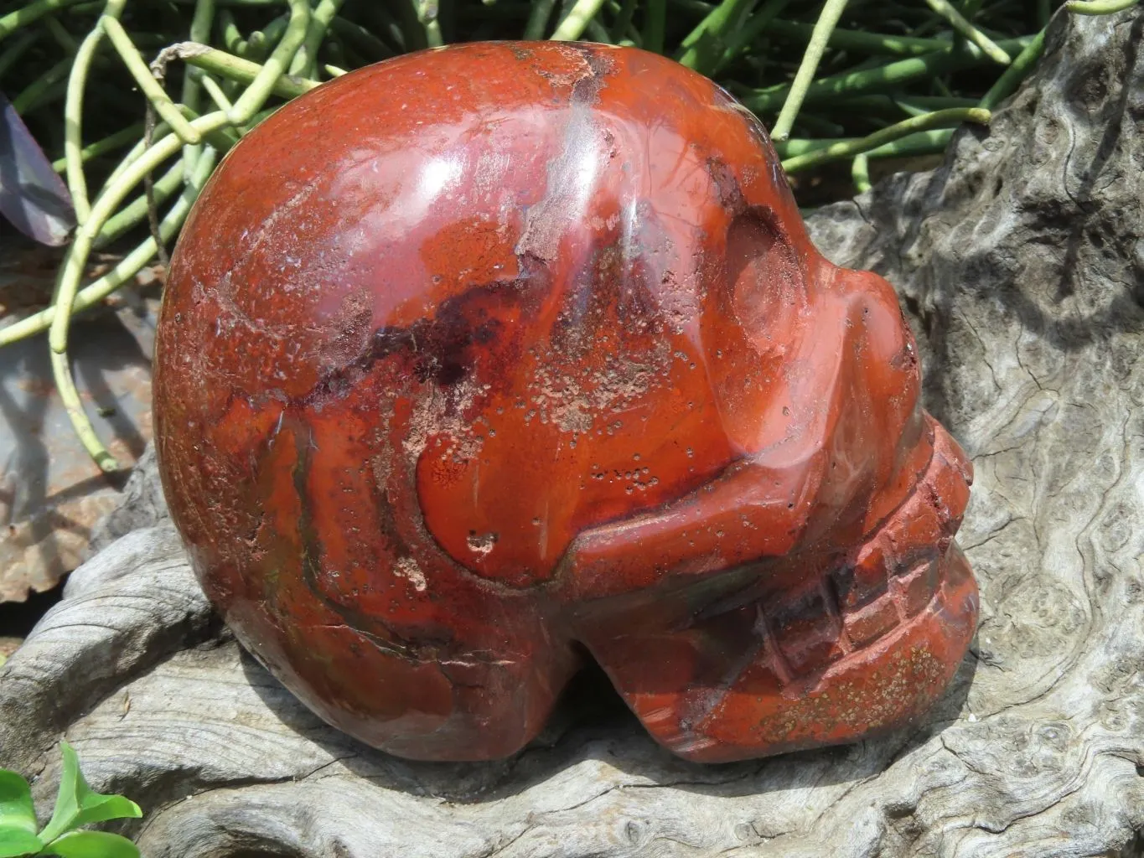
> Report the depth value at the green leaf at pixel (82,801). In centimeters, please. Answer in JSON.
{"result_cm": 26.6}
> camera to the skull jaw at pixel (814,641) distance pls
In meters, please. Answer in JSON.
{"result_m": 0.294}
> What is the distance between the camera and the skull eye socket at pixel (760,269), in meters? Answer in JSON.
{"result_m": 0.288}
